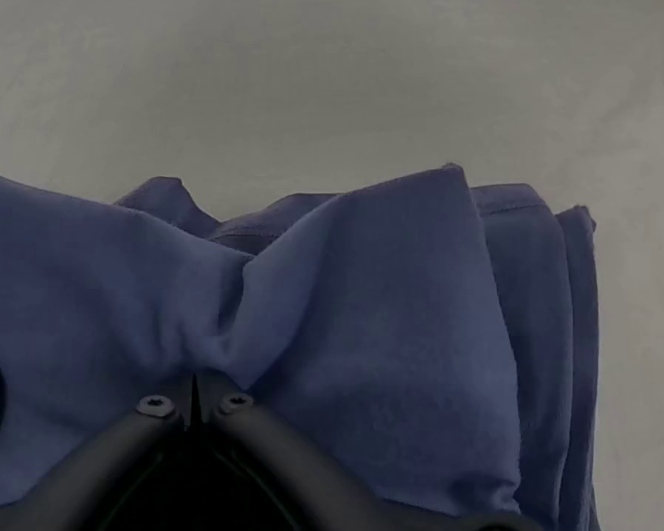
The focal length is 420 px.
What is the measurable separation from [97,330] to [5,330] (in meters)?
0.030

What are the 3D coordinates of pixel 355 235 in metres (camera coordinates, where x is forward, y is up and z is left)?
(0.107, 0.007, -0.006)

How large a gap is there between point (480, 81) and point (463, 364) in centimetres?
20.6

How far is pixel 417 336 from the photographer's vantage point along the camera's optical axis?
10.4 cm

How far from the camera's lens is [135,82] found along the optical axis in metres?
0.226

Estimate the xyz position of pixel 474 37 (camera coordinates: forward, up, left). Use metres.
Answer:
(0.284, 0.163, -0.119)

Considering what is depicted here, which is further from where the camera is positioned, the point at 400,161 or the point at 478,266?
the point at 400,161

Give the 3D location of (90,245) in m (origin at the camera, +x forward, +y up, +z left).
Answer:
(0.103, 0.004, 0.066)

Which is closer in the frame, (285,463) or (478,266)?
(285,463)

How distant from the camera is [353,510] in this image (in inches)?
2.42

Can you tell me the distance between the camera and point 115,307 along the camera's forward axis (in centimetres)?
10.4

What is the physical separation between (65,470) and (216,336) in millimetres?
55

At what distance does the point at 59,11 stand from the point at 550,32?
1.610 ft

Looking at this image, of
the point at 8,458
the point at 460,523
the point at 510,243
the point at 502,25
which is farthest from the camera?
the point at 502,25

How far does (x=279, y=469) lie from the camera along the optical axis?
0.231 feet

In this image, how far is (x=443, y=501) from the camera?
3.91 inches

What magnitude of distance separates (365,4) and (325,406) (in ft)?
1.078

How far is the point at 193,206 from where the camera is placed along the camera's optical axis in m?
0.156

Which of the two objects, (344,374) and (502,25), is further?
(502,25)

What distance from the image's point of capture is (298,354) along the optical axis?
0.107 meters

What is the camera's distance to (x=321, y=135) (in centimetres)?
20.2

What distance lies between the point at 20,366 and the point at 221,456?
67mm

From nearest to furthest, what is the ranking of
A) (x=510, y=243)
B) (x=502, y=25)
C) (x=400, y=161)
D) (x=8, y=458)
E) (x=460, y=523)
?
1. (x=460, y=523)
2. (x=8, y=458)
3. (x=510, y=243)
4. (x=400, y=161)
5. (x=502, y=25)
